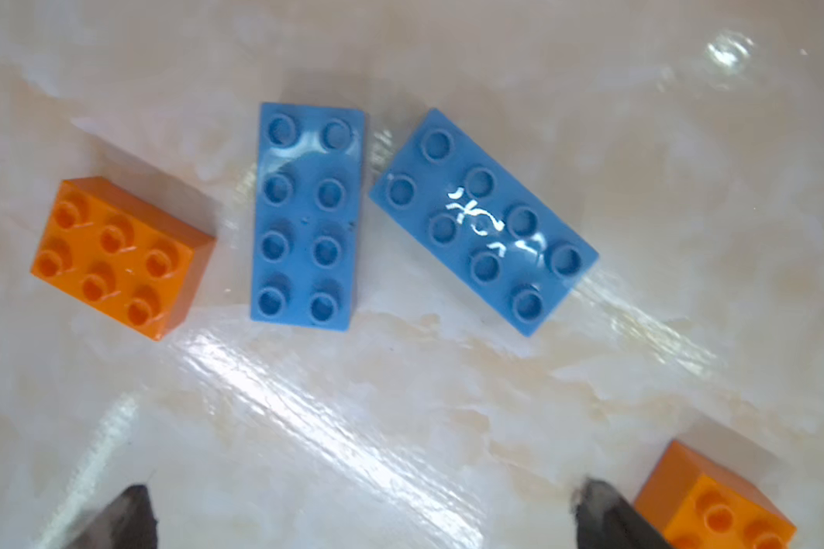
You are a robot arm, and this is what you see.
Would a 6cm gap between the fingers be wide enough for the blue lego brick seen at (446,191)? Yes
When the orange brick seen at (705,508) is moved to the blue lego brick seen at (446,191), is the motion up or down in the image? Up
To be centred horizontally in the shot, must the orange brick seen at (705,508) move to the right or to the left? Left
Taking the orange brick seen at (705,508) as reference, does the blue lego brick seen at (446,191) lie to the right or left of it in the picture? Left
